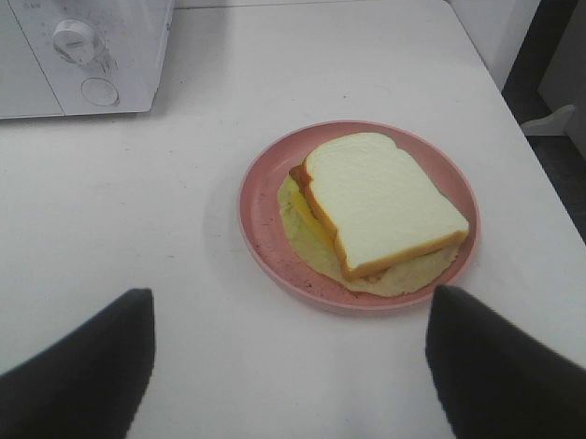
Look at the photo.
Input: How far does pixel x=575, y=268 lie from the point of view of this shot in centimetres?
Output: around 39.9 cm
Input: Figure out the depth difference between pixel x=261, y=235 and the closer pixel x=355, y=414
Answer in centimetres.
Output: around 8.5 cm
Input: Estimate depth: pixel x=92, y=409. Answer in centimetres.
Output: around 8.6 cm
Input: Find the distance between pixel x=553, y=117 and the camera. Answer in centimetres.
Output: around 135.9 cm
